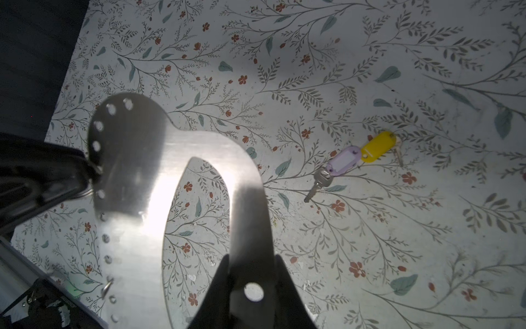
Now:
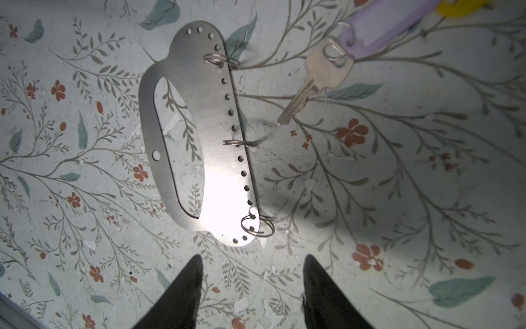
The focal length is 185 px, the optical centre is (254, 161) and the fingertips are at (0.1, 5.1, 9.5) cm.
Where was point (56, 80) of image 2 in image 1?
[188, 181]
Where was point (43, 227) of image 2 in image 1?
[160, 267]
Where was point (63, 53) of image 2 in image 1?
[194, 169]
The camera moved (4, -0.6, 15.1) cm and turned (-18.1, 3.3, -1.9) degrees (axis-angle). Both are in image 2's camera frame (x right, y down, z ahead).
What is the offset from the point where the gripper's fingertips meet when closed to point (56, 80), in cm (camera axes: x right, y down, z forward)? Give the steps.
In image 1: (188, 181)
Lens distortion: small
With the camera's turn undone = (188, 181) rotated by (18.1, -3.3, 1.9) degrees = (175, 119)
Shift in x = 175 - 56 = 119 px
Pixels from centre = 175 - 254 = -79 px
Depth = (focal length * move right - pixels from centre * move ahead) / shift = (185 * 4 - (-79) * 15.1) / 119 = (740 - (-1192.9)) / 119 = 1932.9 / 119 = 16.2 cm
Right of the camera: about -17.4 cm
Down from the camera: about -6.7 cm
Offset = (right, down, depth) - fingertips = (-17.4, -6.7, 16.2) - (0.1, 5.1, 9.5) = (-17.5, -11.8, 6.7) cm
Between the fingers? no
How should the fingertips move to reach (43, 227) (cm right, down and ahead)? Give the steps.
In image 1: (160, 267)
Lens distortion: small
With the camera's turn undone = (160, 267) rotated by (18.1, -3.3, 1.9) degrees = (156, 198)
Shift in x = 156 - 43 = 113 px
Pixels from centre = 156 - 254 = -98 px
Depth = (focal length * move right - pixels from centre * move ahead) / shift = (185 * 4 - (-98) * 15.1) / 113 = (740 - (-1479.8)) / 113 = 2219.8 / 113 = 19.6 cm
Right of the camera: about -22.5 cm
Down from the camera: about 6.5 cm
Offset = (right, down, depth) - fingertips = (-22.5, 6.5, 19.6) - (0.1, 5.1, 9.5) = (-22.6, 1.4, 10.1) cm
Between the fingers? no
